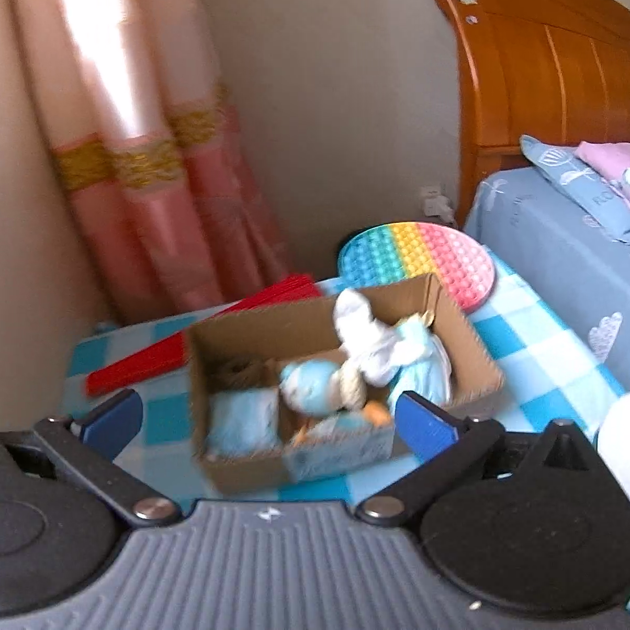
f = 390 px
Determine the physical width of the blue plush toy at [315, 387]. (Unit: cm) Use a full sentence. The breadth of the blue plush toy at [315, 387] is about 4.5 cm.
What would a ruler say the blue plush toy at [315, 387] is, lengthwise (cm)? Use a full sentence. In real life, the blue plush toy at [315, 387] is about 6.5 cm long.
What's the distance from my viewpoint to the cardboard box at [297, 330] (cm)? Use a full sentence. The distance from the camera to the cardboard box at [297, 330] comes out to 34.9 cm.
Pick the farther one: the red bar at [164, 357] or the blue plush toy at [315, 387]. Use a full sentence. Checking the red bar at [164, 357] against the blue plush toy at [315, 387], the farther from the camera turns out to be the red bar.
